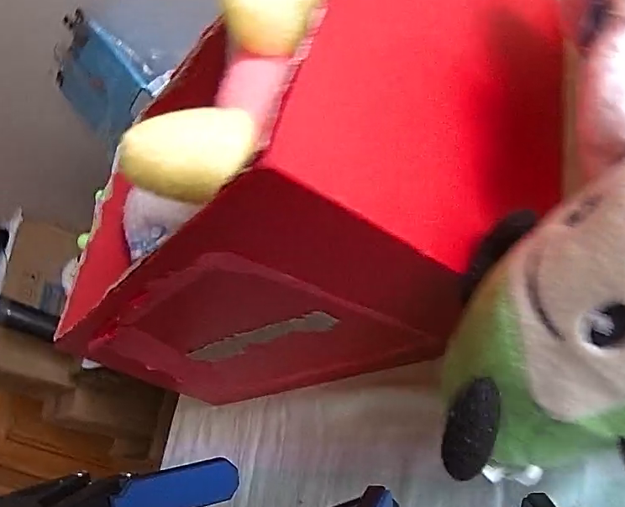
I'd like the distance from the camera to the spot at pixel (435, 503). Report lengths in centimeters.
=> 22.8 centimeters
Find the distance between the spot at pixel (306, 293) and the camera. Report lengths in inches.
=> 9.1 inches
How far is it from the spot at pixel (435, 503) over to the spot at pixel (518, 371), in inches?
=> 4.3 inches
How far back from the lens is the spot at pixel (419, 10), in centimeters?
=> 22.0 centimeters
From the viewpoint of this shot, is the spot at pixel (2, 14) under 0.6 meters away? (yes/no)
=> no
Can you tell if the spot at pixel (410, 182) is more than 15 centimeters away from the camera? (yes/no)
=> yes
